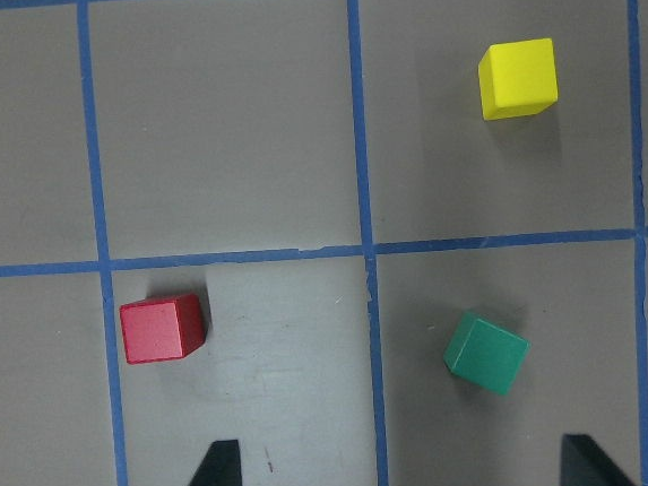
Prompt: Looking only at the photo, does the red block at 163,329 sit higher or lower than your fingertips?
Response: higher

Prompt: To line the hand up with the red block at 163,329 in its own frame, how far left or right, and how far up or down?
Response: left by 17.2 centimeters / down by 2.9 centimeters

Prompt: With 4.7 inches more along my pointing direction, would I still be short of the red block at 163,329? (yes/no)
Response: yes

